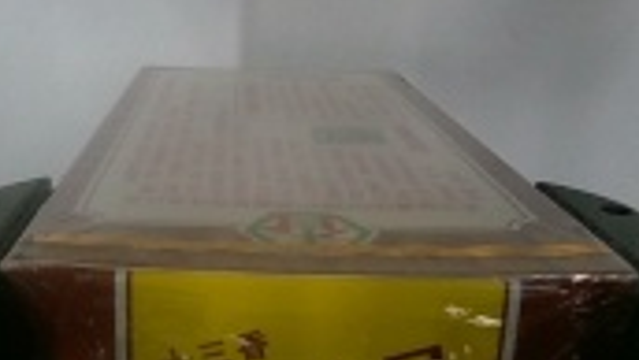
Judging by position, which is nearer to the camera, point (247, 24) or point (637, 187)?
point (247, 24)

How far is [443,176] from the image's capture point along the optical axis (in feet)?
0.371

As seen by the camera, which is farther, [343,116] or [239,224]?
[343,116]

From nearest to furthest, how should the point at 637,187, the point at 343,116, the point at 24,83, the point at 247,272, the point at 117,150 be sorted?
the point at 247,272 → the point at 117,150 → the point at 343,116 → the point at 24,83 → the point at 637,187

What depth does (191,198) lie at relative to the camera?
0.301 feet

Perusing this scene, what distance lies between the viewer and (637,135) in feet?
0.910

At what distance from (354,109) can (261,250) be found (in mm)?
106

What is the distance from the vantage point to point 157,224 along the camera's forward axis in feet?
0.273

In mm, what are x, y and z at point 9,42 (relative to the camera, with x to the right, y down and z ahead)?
(-98, -44, 246)

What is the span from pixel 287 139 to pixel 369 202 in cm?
5.0

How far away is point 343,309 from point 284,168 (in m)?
0.042

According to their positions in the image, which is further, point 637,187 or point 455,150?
point 637,187

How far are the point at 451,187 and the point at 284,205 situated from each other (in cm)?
2.4

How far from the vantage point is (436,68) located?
0.264 meters

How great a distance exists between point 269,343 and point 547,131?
21.6 centimetres

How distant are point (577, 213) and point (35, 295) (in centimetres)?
6.1

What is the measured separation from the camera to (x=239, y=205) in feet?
0.295

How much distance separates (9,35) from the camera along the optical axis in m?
0.245

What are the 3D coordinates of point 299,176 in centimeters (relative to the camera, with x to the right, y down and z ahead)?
(-0.3, 0.0, 10.7)

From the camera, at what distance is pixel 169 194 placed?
9.2 centimetres

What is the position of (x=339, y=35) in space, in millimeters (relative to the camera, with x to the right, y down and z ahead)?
(5, -45, 257)

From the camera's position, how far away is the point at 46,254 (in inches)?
2.89

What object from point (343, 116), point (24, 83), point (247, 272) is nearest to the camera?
point (247, 272)
